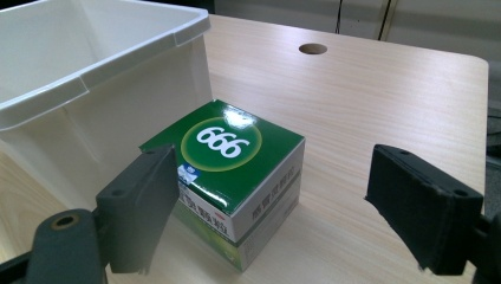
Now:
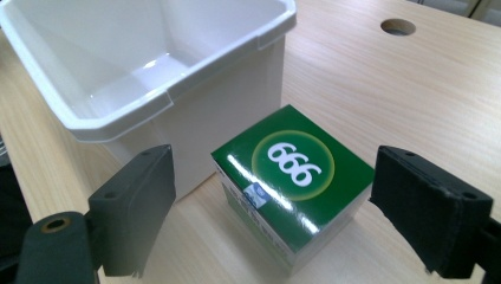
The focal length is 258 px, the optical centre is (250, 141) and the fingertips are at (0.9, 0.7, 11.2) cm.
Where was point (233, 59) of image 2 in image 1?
[151, 53]
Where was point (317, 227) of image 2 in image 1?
[250, 188]
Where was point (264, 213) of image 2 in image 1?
[195, 187]
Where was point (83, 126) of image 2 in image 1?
out of view
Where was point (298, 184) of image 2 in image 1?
[227, 157]
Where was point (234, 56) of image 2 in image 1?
[152, 51]
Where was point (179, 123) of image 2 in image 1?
[100, 119]
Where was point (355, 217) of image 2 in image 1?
[299, 200]
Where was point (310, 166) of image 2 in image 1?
[238, 141]
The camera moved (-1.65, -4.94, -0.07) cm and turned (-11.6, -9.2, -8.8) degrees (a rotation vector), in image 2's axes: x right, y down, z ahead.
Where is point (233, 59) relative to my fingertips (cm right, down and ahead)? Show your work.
In image 1: (151, 53)
Lens distortion: small
With the camera's turn undone = (151, 53) rotated by (11.6, 9.2, 8.8) degrees = (208, -17)
Parallax in y = -17 − 59 = -76 px
Pixels from centre = -17 − 141 = -158 px
Depth = (focal length × move down − pixels from centre × move ahead) ÷ parallax = (258 × (-4.94) − (-158) × (-0.07)) ÷ (-76) = (-1274.52 − 11.06) ÷ (-76) = -1285.58 ÷ (-76) = 16.9 cm
Right of the camera = (x − centre x) × depth ÷ focal length = (233 − 250) × 16.9 ÷ 258 = -1.1 cm
Down from the camera = (y − centre y) × depth ÷ focal length = (59 − 141) × 16.9 ÷ 258 = -5.4 cm
Offset = (right, down, depth) − fingertips = (-1.1, -5.4, 16.9) − (0.9, 0.7, 11.2) = (-2.0, -6.1, 5.7) cm
Between the fingers? no
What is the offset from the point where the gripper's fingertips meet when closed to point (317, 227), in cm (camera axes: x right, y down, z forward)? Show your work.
In image 1: (250, 188)
Lens distortion: small
With the camera's turn undone = (250, 188) rotated by (11.6, 9.2, 8.8) degrees = (288, 138)
Parallax in y = 138 − 227 = -89 px
Pixels from centre = 138 − 141 = -3 px
Depth = (focal length × move down − pixels from centre × move ahead) ÷ parallax = (258 × (-4.94) − (-3) × (-0.07)) ÷ (-89) = (-1274.52 − 0.21) ÷ (-89) = -1274.73 ÷ (-89) = 14.3 cm
Right of the camera = (x − centre x) × depth ÷ focal length = (317 − 250) × 14.3 ÷ 258 = 3.7 cm
Down from the camera = (y − centre y) × depth ÷ focal length = (227 − 141) × 14.3 ÷ 258 = 4.8 cm
Offset = (right, down, depth) − fingertips = (3.7, 4.8, 14.3) − (0.9, 0.7, 11.2) = (2.8, 4.1, 3.1) cm
Between the fingers? no
